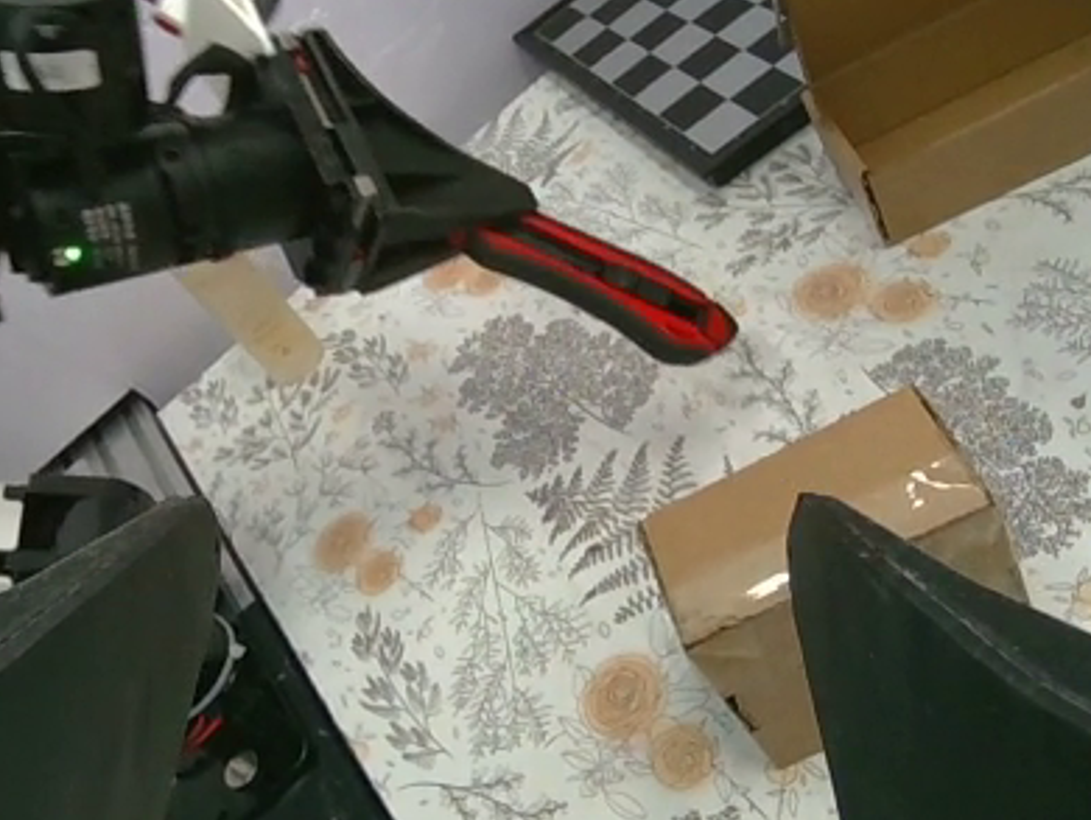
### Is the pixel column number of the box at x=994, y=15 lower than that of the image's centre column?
No.

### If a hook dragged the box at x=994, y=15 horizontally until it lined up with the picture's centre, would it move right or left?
Left.

